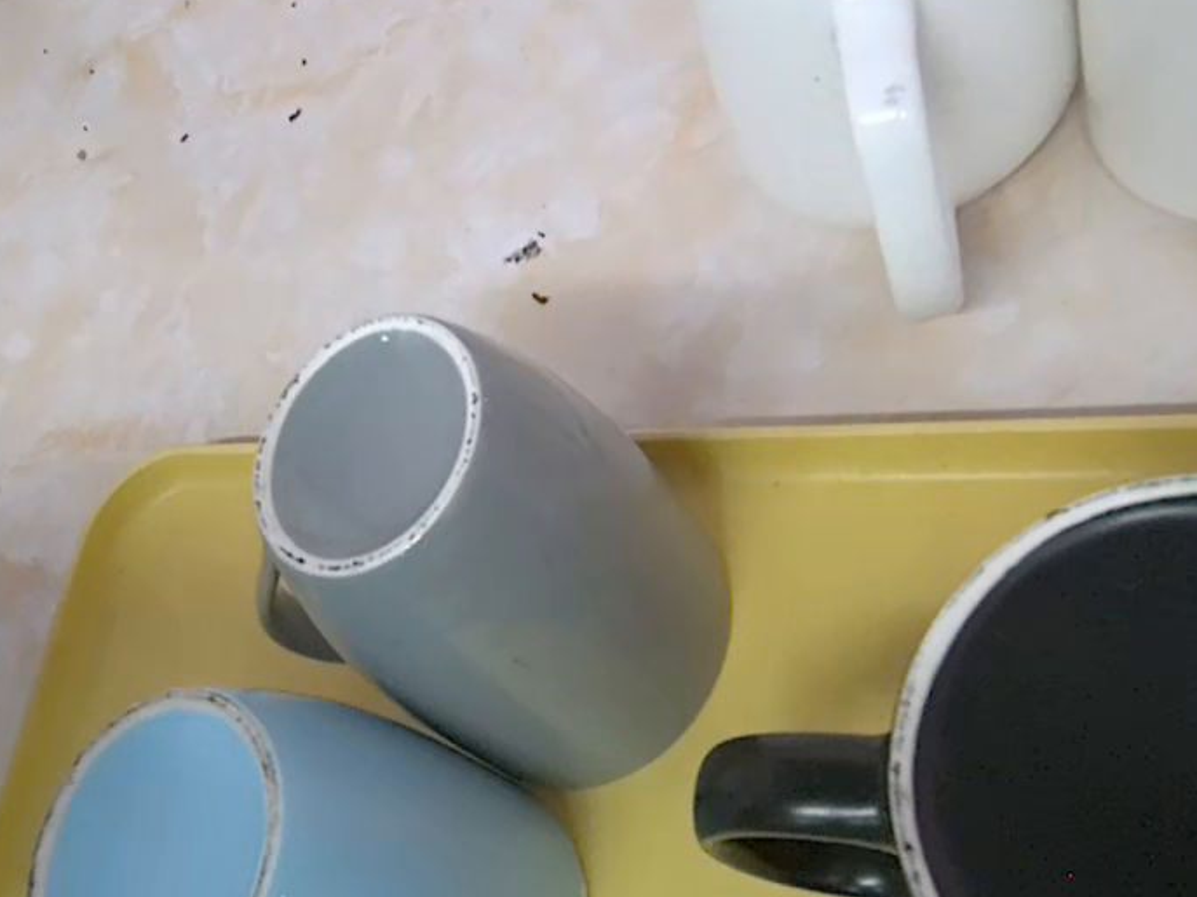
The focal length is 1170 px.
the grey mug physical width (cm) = 7.0
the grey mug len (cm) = 11.6
